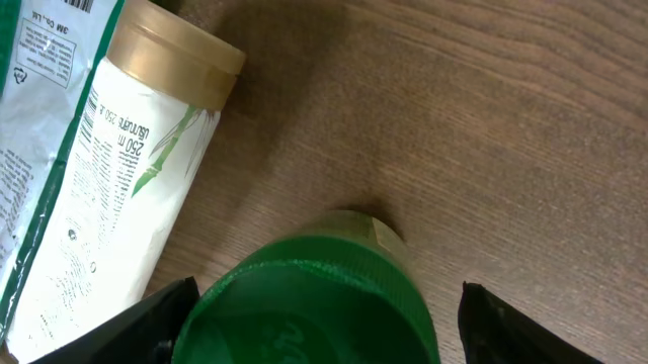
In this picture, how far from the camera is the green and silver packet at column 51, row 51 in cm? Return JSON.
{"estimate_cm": 16.0}
